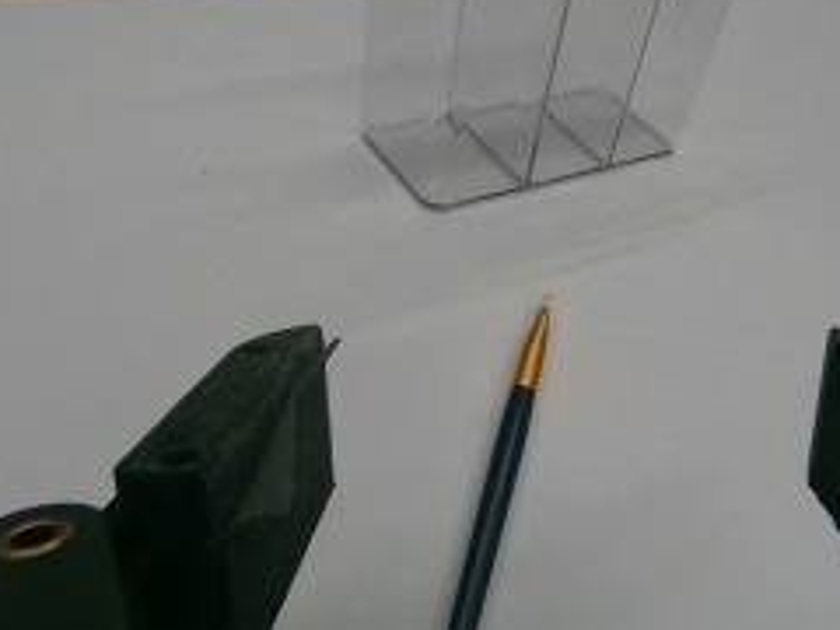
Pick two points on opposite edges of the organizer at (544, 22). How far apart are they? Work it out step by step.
Actual size ≈ 13.2 cm
Edges: (365, 64), (705, 64)
Size in pixels = 705 - 365 = 340 px
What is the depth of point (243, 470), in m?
0.073
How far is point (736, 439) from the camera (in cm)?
22.1
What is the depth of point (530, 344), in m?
0.228
